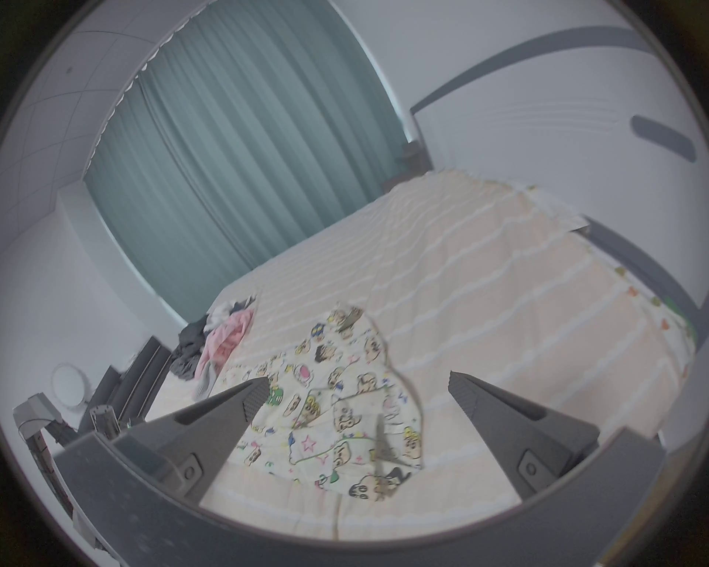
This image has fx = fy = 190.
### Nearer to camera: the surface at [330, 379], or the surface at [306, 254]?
surface at [330, 379]

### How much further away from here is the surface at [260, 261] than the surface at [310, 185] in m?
0.33

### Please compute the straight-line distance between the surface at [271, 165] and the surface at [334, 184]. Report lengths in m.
0.53

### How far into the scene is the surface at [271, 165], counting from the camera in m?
1.27

